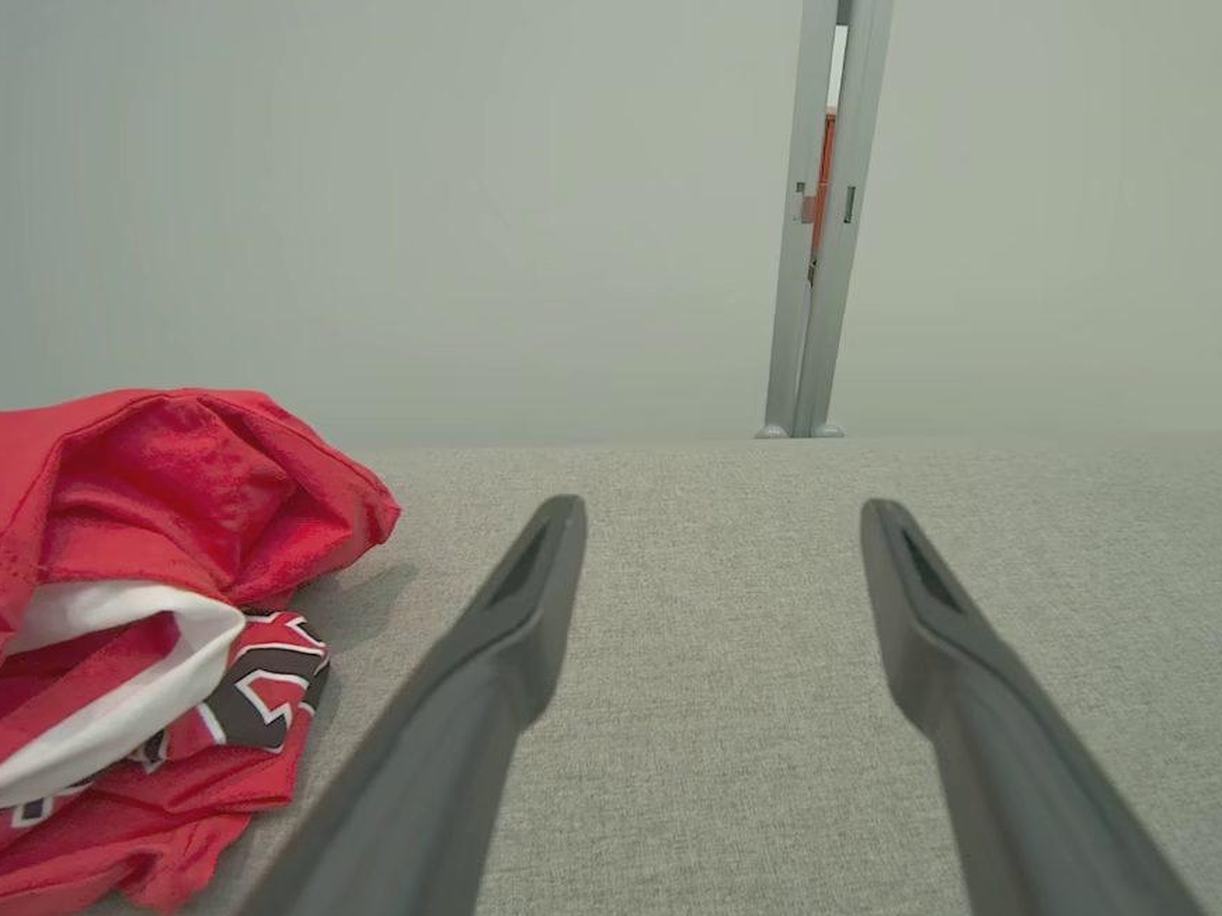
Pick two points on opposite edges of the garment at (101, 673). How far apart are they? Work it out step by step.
Actual span ~ 14.4 cm
Edge pixels: (101, 394), (101, 897)
Span in the image = 897 - 394 = 503 px
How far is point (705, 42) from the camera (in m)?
0.59
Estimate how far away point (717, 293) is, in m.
0.70
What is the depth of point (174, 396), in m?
0.22
